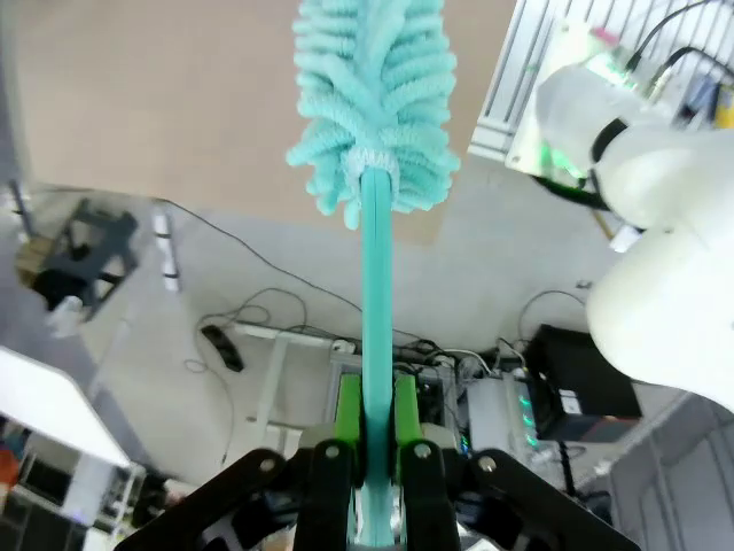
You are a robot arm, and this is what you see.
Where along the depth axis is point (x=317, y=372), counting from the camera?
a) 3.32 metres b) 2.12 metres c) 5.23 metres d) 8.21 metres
b)
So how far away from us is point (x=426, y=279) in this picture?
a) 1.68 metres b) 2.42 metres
a)
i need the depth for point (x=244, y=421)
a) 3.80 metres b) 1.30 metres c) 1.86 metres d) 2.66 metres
d)
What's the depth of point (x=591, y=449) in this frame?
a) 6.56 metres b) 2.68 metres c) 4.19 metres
b)
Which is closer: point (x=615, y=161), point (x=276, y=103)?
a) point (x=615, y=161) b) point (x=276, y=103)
a)
